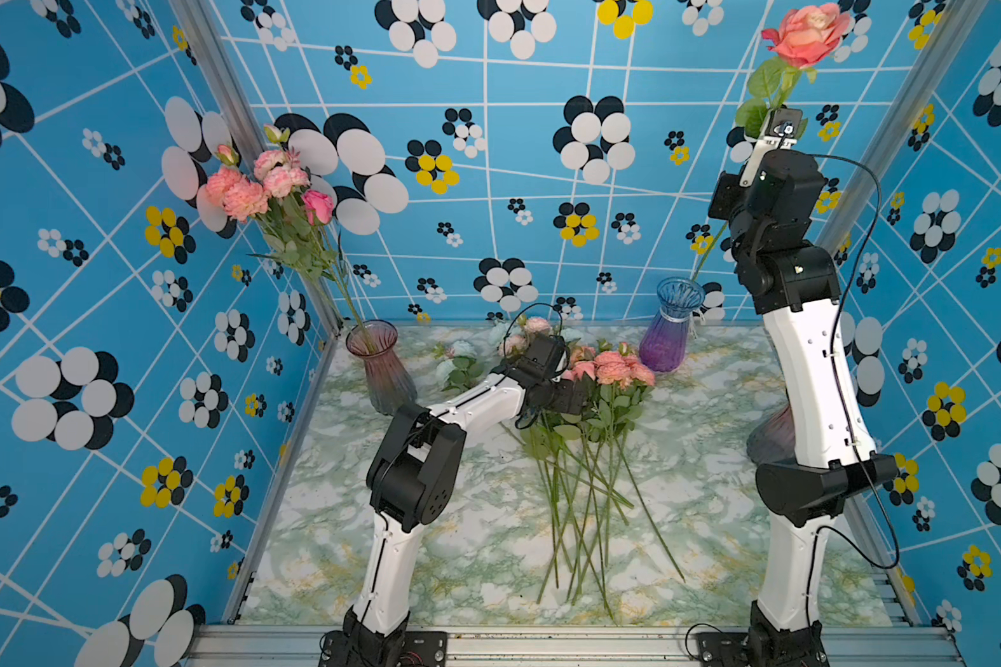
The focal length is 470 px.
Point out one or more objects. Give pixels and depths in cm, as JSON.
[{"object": "magenta pink rose stem", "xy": [318, 205], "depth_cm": 79.8}, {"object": "large pink carnation stem", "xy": [236, 195], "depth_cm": 74.5}, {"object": "pink grey ribbed glass vase", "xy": [393, 392], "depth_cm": 99.2}, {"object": "purple blue ribbed glass vase", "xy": [664, 340], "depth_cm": 119.1}]
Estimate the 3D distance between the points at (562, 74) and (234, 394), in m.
0.823
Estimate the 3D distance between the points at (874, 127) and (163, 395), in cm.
131.6
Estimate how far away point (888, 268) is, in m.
0.902
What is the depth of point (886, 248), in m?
0.912
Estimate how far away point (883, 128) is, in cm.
86.5
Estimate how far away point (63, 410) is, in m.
0.553
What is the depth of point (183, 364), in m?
0.750
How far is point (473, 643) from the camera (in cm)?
77.5
